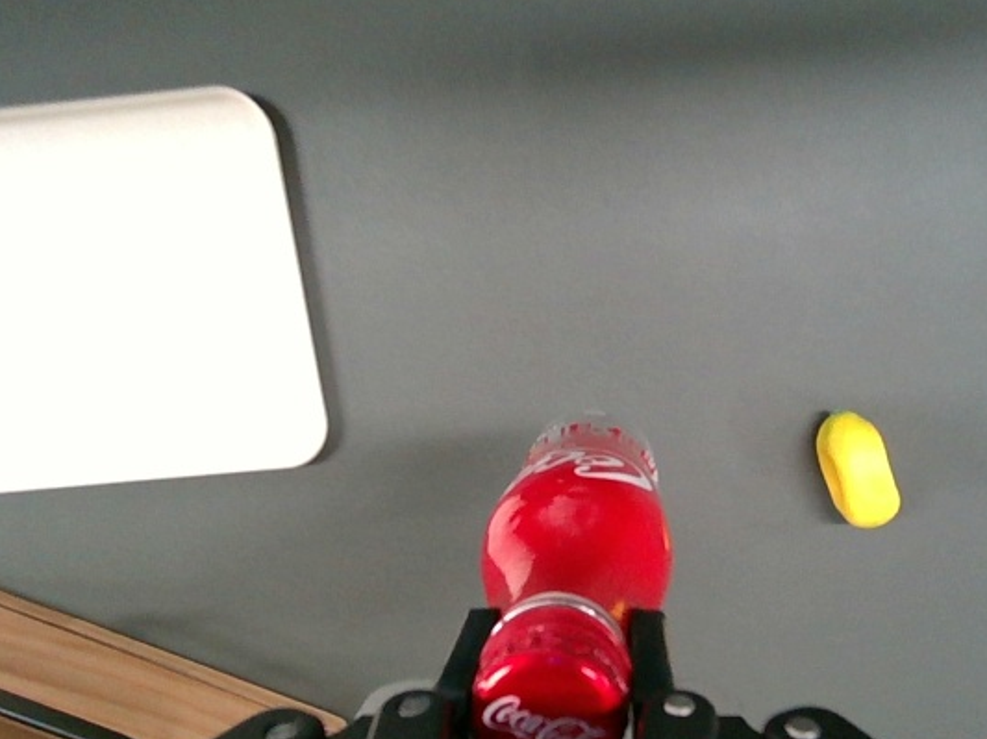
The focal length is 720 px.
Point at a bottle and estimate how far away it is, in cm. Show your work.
Pixel: (576, 558)
Edge pixels: (488, 596), (658, 607)
Apparent span = √((658 - 488)² + (607 - 596)²) = 170 px
Real span ≈ 3.9 cm
Depth = focal length × real span / apparent span = 720 × 3.9 / 170 = 16.5 cm
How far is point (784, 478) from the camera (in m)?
0.546
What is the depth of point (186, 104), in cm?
48.0
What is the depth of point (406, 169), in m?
0.493
